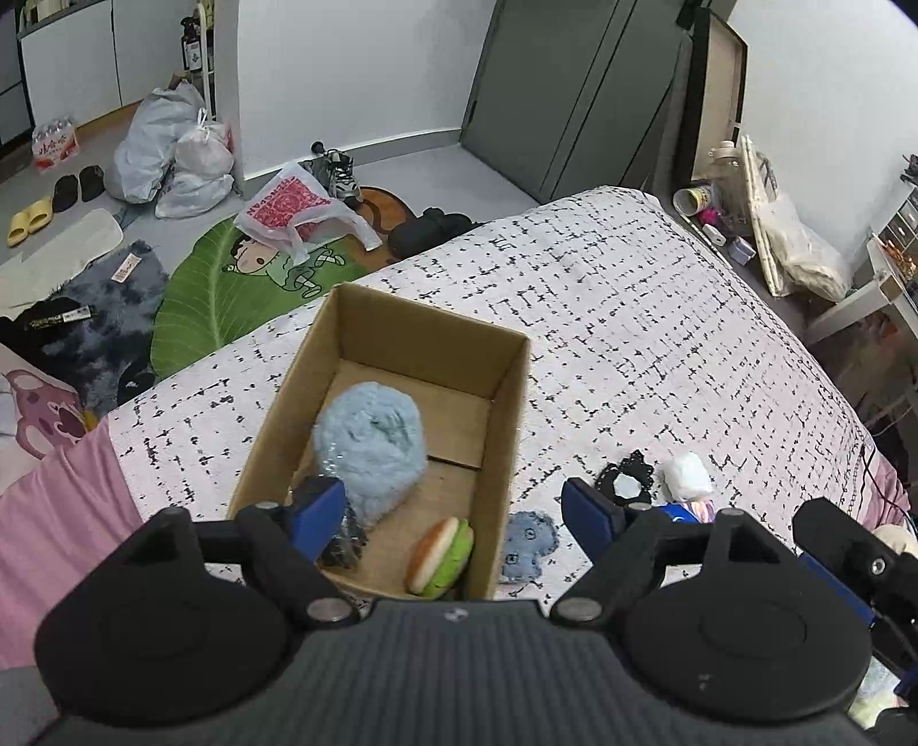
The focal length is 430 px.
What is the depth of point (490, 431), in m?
0.338
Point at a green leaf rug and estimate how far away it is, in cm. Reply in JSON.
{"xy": [234, 283], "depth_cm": 93.6}
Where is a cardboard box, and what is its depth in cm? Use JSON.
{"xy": [463, 369], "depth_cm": 34.6}
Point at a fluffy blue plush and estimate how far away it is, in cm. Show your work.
Pixel: (368, 439)
Edge pixels: (336, 398), (407, 489)
Size in pixels = √((407 − 336)² + (489 − 398)²) = 115 px
Actual size ≈ 7.7 cm
Depth = focal length × actual size / size in pixels = 430 × 7.7 / 115 = 28.8 cm
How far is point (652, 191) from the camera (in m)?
0.731
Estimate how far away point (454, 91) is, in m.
1.318
